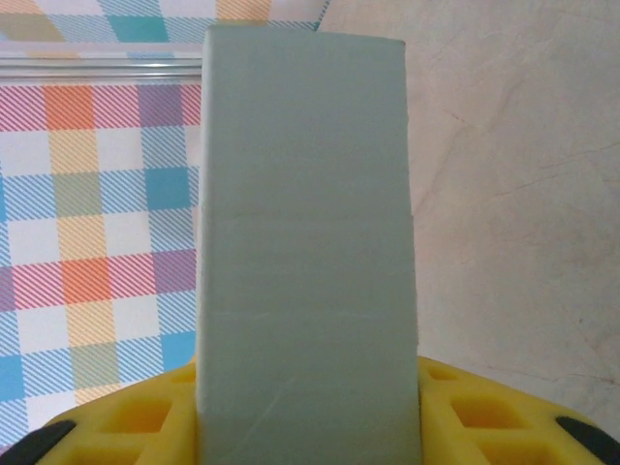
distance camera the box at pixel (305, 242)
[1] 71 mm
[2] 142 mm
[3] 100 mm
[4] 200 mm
[1] 71 mm
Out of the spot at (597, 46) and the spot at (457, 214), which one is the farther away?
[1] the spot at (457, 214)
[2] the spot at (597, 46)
[1] the spot at (457, 214)
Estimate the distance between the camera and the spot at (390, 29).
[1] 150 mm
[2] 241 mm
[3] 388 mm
[3] 388 mm
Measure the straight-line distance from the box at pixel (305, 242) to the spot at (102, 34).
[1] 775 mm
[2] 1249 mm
[1] 775 mm
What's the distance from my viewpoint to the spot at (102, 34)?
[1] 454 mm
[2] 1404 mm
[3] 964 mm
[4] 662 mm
[4] 662 mm
